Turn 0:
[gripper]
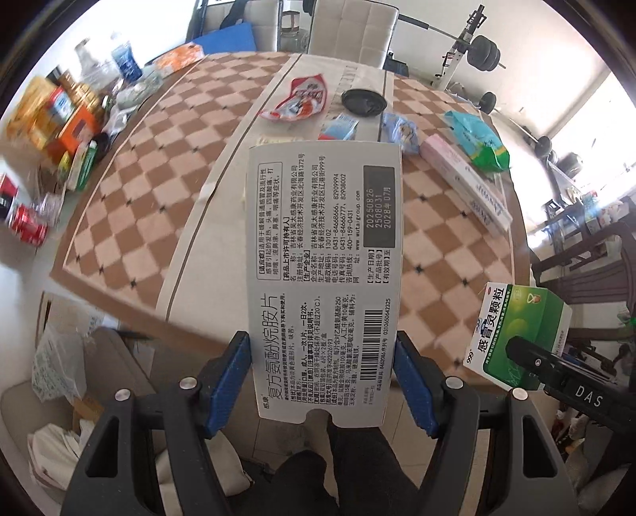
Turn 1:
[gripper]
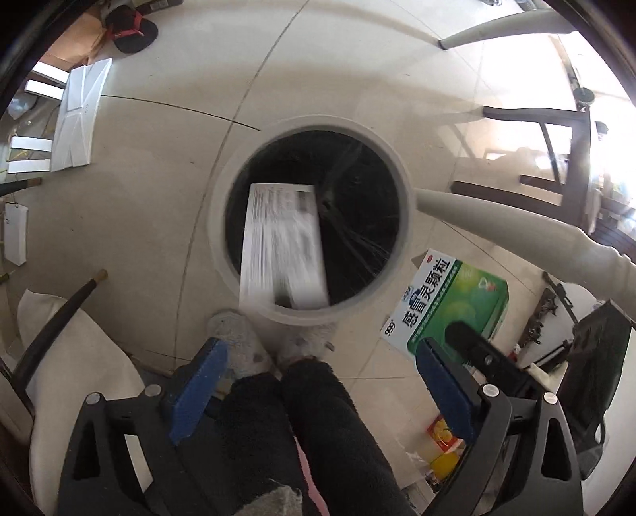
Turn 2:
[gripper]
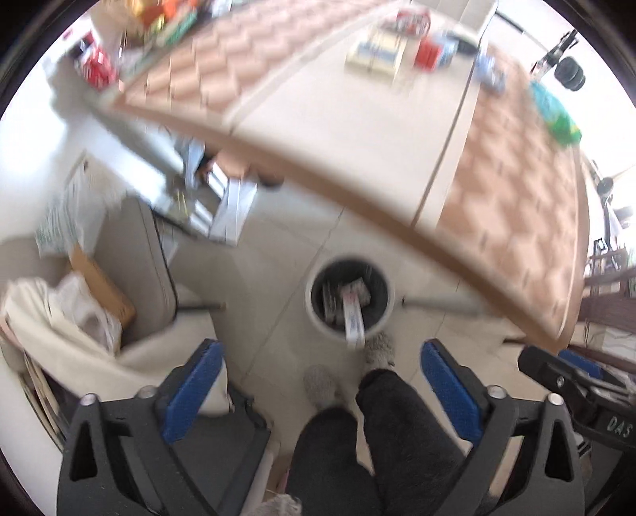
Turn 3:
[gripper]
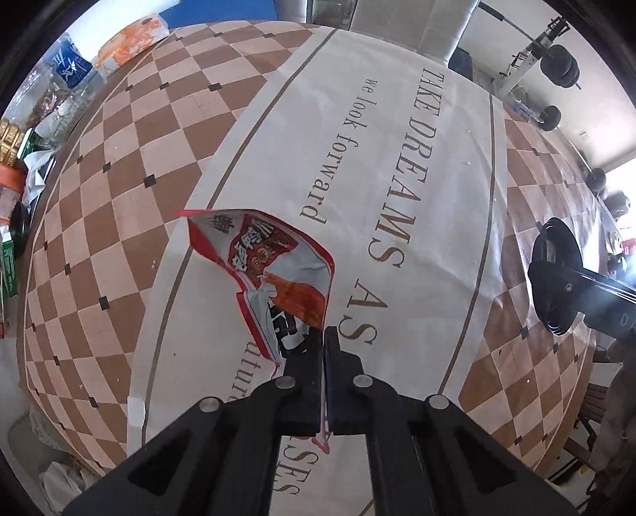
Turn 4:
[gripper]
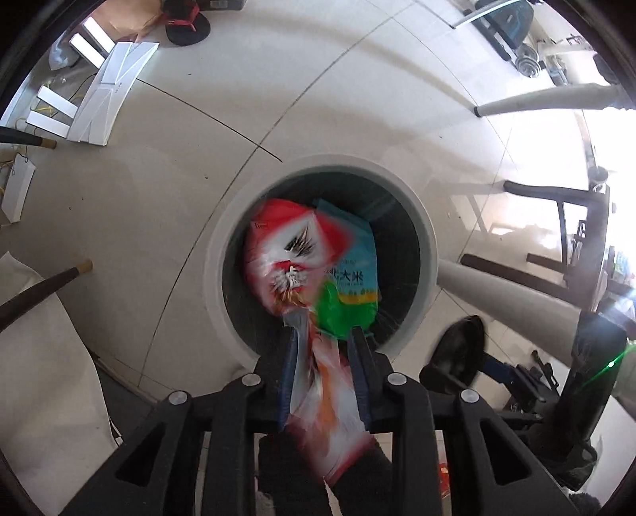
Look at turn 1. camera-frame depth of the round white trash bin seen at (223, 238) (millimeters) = 239
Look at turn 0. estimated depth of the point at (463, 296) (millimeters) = 315
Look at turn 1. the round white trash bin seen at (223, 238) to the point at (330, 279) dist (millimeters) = 173
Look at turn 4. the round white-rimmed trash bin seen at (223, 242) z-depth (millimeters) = 197
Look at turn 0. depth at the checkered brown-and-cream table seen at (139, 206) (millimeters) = 305
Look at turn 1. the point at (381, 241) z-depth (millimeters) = 336
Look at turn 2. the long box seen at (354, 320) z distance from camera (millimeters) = 644
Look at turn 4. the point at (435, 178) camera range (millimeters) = 541
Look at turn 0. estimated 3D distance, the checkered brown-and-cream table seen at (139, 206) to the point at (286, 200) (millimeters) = 344
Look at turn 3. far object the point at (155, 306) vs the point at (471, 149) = point at (471, 149)
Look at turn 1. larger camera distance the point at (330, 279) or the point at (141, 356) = point at (141, 356)
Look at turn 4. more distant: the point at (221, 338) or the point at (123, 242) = point at (123, 242)
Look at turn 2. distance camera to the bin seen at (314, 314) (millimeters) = 654
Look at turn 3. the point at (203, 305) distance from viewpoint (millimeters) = 172
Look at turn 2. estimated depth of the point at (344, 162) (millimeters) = 218
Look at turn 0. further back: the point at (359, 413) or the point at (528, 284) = point at (528, 284)
